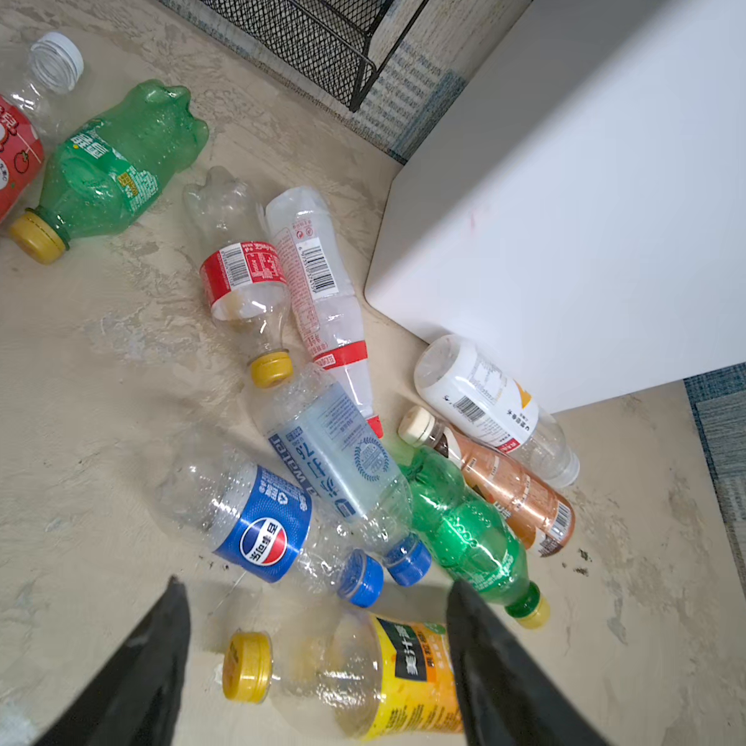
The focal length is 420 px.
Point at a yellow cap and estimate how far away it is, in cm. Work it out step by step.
Position in the image: (248, 656)
Endpoints: (224, 663), (271, 670)
Span in the image = √((271 - 224)² + (670 - 663)²) = 48 px
True span ≈ 2.7 cm
Distance = focal length × true span / span in the image = 420 × 2.7 / 48 = 23.6 cm
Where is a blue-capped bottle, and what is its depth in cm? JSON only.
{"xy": [231, 506], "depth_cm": 23.5}
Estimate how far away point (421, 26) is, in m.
0.448
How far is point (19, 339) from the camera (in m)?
0.263
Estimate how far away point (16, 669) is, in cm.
21.0
